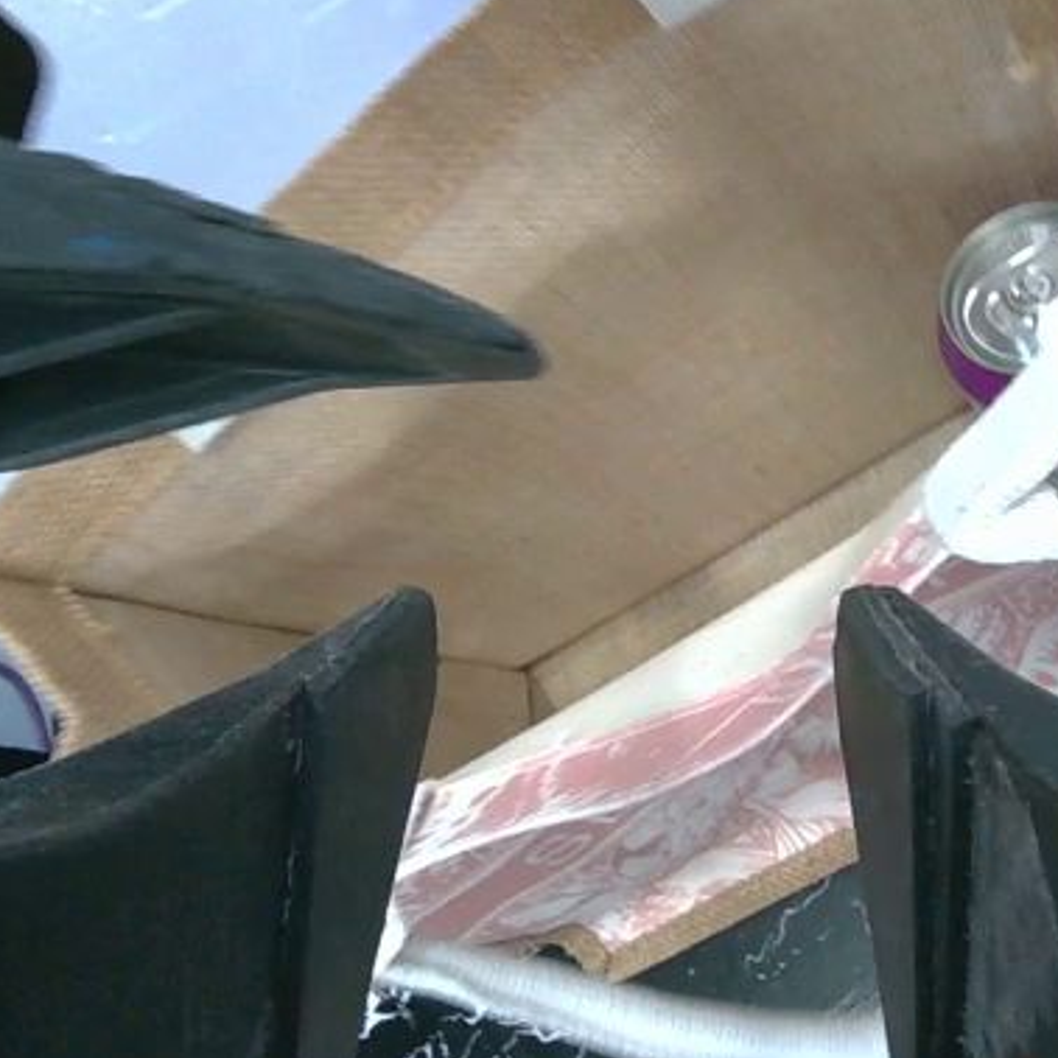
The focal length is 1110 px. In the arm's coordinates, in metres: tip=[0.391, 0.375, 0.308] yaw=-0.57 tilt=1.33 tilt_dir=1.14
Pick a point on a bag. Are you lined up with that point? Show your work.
Bag: at (723, 202)
Where the gripper would land if lowered straight down: (787, 682)
Error right in the picture ~ -0.036 m
Error up in the picture ~ 0.155 m
Picture right, in the arm's axes = (cos(yaw), sin(yaw)) = (cos(-0.57), sin(-0.57)) = (0.842, -0.540)
Picture up, in the arm's axes = (-sin(yaw), cos(yaw)) = (0.540, 0.842)
Move = error right * picture right + error up * picture up = -0.036 * (0.842, -0.540) + 0.155 * (0.540, 0.842) = (0.053, 0.150) m
Target = tip + move = (0.391, 0.375) + (0.053, 0.150) = (0.444, 0.525) m
Length of the move = sqrt(0.053**2 + 0.150**2) = 0.159 m
Lined up (within 0.02 m)? 0.159 >= 0.02, so no
